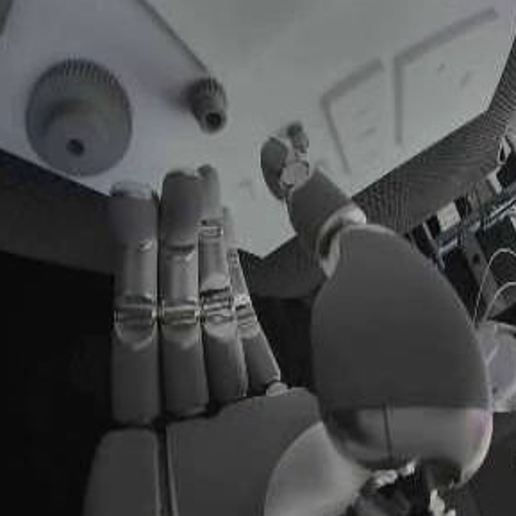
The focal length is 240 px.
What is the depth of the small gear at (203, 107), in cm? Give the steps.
True size: about 2.0 cm
Opposite edges: (192, 114), (225, 95)
Apparent size = sqrt((225 - 192)^2 + (114 - 95)^2) = 38 px
Depth = focal length * true size / apparent size = 240 * 2.0 / 38 = 12.6 cm
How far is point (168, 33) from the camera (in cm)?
9.0
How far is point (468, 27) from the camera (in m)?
0.131
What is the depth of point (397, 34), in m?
0.133
